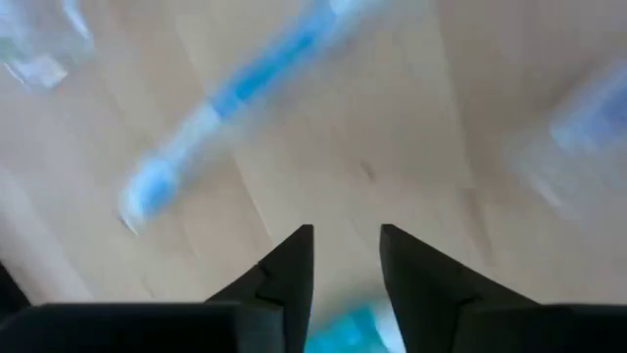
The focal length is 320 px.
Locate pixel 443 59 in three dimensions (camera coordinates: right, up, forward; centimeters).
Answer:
(4.2, 4.0, 10.5)

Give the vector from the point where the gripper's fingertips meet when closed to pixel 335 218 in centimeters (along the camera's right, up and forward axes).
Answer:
(-0.2, 0.2, 2.8)

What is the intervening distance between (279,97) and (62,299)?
20.6 cm

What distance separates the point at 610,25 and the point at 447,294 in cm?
9.6

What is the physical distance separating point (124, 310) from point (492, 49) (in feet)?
0.381

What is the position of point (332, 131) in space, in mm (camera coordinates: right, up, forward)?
(6, 18, 123)

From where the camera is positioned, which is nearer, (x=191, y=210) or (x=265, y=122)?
(x=265, y=122)

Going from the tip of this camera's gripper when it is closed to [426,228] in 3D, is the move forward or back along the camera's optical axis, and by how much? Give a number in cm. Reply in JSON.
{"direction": "forward", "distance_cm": 2.1}

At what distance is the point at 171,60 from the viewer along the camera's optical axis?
0.409ft

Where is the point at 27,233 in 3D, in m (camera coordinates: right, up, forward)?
(-0.171, -0.032, 0.186)

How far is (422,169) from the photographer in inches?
4.77

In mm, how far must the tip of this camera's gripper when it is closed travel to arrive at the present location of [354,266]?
43

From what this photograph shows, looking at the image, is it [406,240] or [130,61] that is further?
[130,61]

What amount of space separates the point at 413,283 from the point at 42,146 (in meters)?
0.184

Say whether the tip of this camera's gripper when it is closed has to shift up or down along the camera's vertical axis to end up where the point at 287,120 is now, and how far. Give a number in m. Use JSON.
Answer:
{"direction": "up", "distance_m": 0.042}

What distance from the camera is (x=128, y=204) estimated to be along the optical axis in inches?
6.29

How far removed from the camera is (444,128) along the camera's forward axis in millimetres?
114

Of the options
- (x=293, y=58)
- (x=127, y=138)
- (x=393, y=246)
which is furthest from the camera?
(x=127, y=138)

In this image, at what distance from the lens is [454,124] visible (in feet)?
0.368

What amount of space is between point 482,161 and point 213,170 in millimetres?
110

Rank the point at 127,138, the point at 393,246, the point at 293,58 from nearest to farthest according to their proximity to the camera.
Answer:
1. the point at 393,246
2. the point at 293,58
3. the point at 127,138

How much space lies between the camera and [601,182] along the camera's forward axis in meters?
0.109

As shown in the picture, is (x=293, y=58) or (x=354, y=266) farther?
(x=354, y=266)

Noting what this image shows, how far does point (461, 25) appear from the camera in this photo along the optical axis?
0.100 m

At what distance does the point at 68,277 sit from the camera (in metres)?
0.195

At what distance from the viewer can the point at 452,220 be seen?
0.127 meters

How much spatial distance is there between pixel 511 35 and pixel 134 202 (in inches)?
6.83
